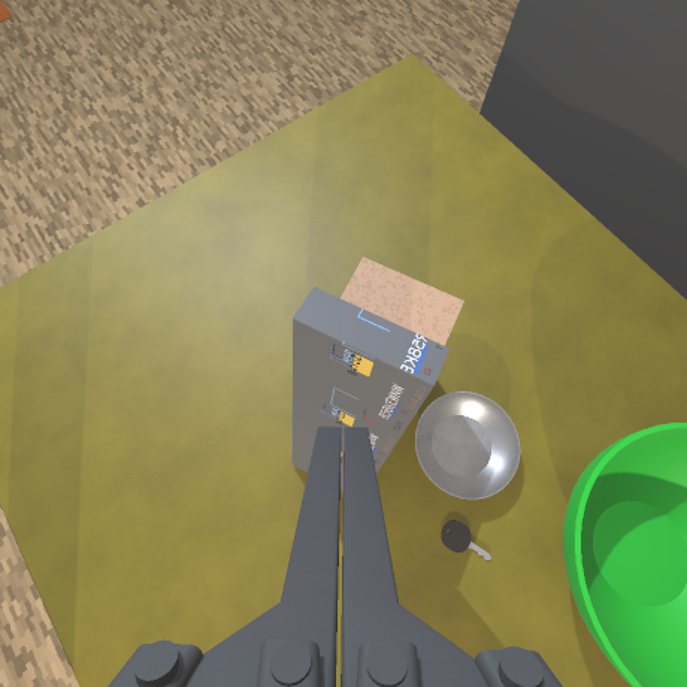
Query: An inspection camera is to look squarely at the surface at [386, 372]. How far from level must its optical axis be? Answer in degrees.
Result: 15
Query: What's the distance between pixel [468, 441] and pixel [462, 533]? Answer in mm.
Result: 78
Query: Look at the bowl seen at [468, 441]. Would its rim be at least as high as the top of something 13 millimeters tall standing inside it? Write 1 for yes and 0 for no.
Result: 1
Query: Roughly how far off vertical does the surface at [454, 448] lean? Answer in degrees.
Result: 90
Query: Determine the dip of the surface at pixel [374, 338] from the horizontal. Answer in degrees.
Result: 14
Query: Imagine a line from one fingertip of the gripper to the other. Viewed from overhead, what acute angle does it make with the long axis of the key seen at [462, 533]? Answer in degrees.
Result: 31
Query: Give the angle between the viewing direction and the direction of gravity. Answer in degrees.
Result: 18
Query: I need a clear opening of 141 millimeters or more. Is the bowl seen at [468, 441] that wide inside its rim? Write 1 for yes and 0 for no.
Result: 0
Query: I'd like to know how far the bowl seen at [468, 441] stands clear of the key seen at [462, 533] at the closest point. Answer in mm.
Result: 27
